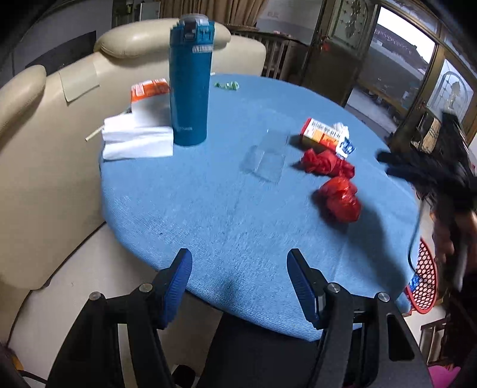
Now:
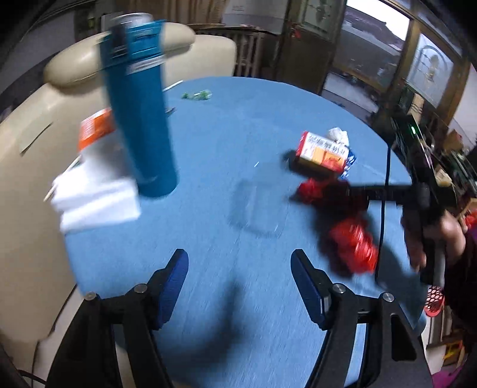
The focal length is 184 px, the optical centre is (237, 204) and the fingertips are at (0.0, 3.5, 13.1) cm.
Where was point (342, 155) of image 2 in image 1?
[338, 138]
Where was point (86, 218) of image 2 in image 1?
[125, 151]
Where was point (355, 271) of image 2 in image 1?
[341, 217]
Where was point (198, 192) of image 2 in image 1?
[219, 147]
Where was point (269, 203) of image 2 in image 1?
[273, 161]
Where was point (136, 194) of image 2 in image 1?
[172, 140]
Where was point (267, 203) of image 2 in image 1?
[272, 161]
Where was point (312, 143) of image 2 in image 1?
[314, 127]
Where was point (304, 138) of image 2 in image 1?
[308, 123]
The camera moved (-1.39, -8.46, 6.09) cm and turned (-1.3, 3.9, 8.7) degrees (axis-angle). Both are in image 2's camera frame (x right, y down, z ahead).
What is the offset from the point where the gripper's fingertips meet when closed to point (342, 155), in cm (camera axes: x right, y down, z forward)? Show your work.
Same point in image 1: (338, 138)
Lens distortion: too large to triangulate
Depth ≈ 25.0 cm
Right of the camera ≈ 16.7 cm
Down from the camera ≈ -7.8 cm
From the fingertips = (right, down, depth) - fingertips = (16.7, -7.8, 25.0) - (0.0, 3.5, 13.1) = (16.7, -11.3, 11.9) cm
Would closing now pinch that exact spot? no
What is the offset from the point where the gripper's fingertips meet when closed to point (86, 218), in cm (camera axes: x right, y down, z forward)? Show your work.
Same point in image 1: (125, 151)
Lens distortion: too large to triangulate
Depth ≈ 18.5 cm
Right of the camera ≈ -20.5 cm
Down from the camera ≈ 1.8 cm
From the fingertips = (right, down, depth) - fingertips = (-20.5, 1.8, 18.5) - (0.0, 3.5, 13.1) = (-20.5, -1.7, 5.4) cm
Would closing now pinch that exact spot? no
